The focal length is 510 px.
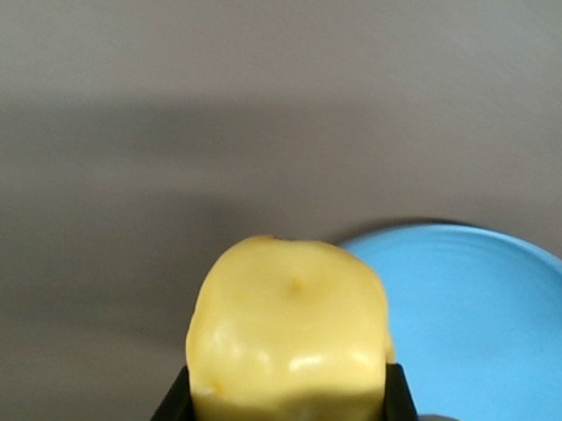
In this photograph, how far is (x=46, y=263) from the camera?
0.321 m

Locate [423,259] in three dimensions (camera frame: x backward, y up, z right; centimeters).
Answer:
(-27.3, -2.7, 7.9)

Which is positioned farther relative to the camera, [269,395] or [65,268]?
[65,268]

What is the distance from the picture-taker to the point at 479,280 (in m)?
0.271

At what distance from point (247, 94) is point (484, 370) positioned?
20.7cm

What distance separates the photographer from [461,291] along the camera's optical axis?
0.899ft

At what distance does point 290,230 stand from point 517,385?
159 mm

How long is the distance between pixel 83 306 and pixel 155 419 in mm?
215

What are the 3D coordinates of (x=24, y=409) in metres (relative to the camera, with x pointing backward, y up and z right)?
(-0.352, -0.133, -0.171)

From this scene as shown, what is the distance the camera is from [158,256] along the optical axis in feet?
1.009

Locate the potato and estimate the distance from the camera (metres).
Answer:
(288, 373), 0.132 metres

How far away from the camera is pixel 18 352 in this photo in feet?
1.119

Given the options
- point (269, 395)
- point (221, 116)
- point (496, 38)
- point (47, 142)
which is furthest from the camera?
point (47, 142)

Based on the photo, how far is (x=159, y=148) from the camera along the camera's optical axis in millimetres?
290

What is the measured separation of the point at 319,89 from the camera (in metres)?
0.267

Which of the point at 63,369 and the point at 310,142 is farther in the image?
the point at 63,369

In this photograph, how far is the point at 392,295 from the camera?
282mm

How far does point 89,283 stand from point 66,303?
0.069 feet
